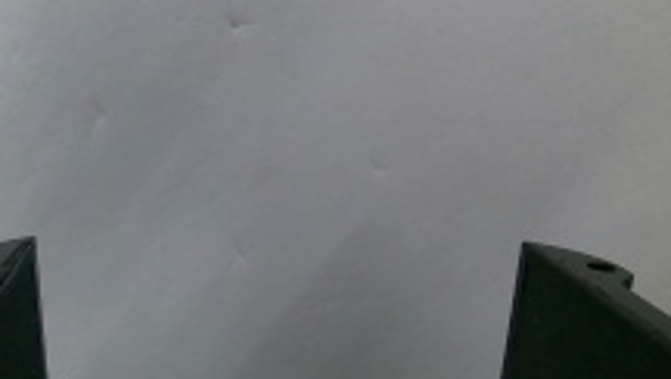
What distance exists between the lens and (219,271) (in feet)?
0.515

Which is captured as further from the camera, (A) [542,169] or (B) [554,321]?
(A) [542,169]

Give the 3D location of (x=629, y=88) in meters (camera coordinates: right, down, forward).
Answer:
(0.059, -0.020, 0.154)

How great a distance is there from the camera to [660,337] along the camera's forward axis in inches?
3.11

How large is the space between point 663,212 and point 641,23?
0.039 meters

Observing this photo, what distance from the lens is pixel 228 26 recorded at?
151mm

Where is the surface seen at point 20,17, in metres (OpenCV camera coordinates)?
(-0.073, -0.041, 0.150)

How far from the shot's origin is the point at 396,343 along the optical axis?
0.160 m

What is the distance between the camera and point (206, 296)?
15.8cm

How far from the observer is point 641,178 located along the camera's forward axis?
15.6 cm

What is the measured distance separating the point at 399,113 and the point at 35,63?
3.32 inches

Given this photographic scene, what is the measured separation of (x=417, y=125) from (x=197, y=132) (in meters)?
0.049

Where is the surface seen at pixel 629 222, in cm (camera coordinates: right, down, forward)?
(6.1, 0.8, 15.7)

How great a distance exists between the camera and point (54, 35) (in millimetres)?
150

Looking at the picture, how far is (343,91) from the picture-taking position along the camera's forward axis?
0.153 meters

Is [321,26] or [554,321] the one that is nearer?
[554,321]

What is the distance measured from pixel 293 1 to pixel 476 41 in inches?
1.55

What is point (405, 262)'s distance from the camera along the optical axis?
0.157 meters

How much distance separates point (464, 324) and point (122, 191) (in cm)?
8.5

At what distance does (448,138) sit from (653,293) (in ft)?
0.183

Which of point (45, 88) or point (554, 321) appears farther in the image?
point (45, 88)
